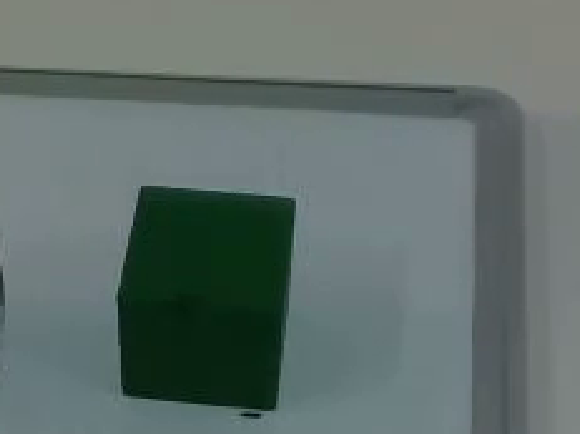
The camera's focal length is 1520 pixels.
1. How much jaw opening does the dark green cube require? Tell me briefly.
I'd estimate 50 mm.
2. From where this photo was taken, how far away is the dark green cube? Tell me briefly.
About 454 mm from the camera.
